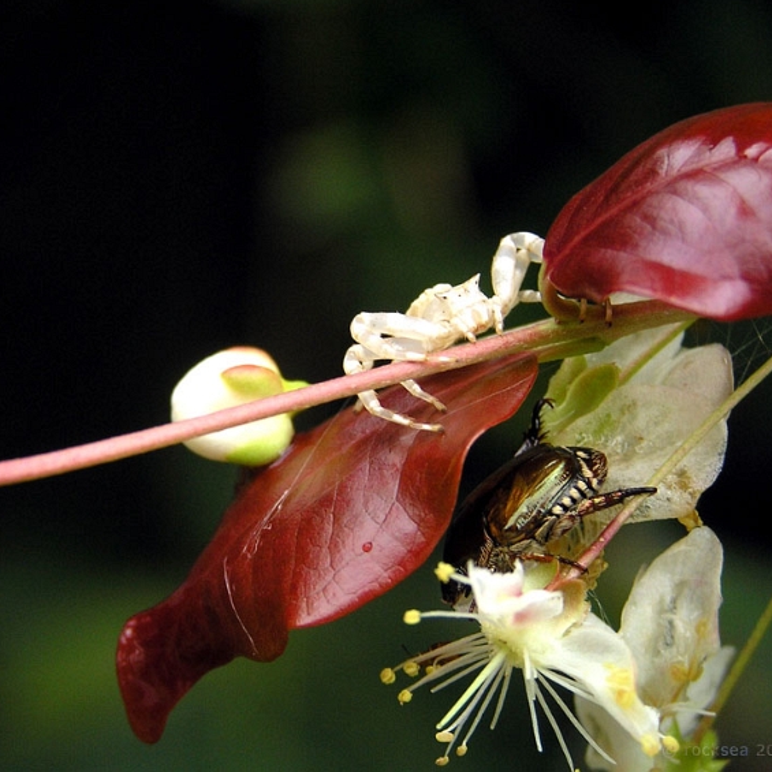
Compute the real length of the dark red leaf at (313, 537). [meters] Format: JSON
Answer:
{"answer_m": 0.034}
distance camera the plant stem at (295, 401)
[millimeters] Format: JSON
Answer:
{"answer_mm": 98}
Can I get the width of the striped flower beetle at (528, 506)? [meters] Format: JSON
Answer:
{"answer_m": 0.008}
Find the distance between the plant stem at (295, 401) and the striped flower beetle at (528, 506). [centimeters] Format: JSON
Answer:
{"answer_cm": 2.0}
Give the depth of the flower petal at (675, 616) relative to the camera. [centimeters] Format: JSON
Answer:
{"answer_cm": 11.6}
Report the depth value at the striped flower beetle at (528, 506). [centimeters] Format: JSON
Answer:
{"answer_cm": 10.8}
